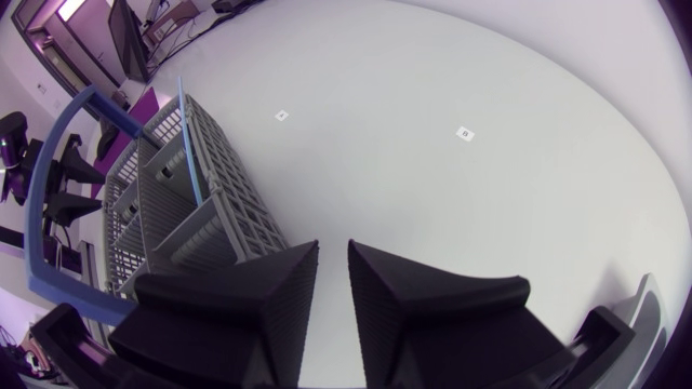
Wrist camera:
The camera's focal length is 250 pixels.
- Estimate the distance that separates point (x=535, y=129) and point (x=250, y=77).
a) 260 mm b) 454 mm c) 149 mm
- b
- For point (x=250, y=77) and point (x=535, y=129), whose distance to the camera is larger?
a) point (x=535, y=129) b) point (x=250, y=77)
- b
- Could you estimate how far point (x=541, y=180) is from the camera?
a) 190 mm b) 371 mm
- a
